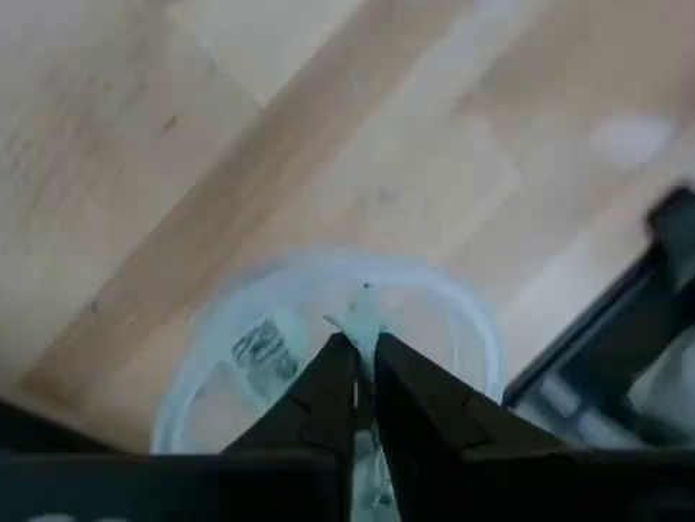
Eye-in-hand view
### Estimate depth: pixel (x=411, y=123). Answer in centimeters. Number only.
16

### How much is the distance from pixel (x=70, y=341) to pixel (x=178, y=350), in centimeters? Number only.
3

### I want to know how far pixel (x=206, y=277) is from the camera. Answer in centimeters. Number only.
15

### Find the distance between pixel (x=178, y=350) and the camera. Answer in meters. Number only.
0.16

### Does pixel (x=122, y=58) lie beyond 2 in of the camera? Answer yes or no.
Yes

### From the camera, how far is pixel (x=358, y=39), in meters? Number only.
0.14

